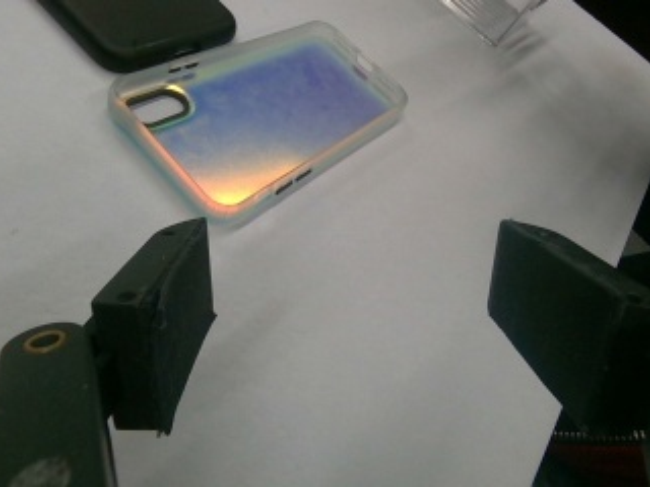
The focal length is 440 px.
As the crow flies, point <193, 205> to the iridescent phone case at <256, 116> is 6 centimetres.
Checking the iridescent phone case at <256, 116> against point <303, 311>, the farther from the camera turns out to be the iridescent phone case at <256, 116>.
Judging by eye, point <193, 205> is 17 centimetres from the camera.
The distance from the camera to point <289, 297> is 17 centimetres.
Out of point <319, 153> and point <642, 171>, closest to the camera is point <319, 153>.
The range from the camera to point <514, 246> is 10 centimetres.
Relative to the camera, point <504, 130> sits at a depth of 30 centimetres.
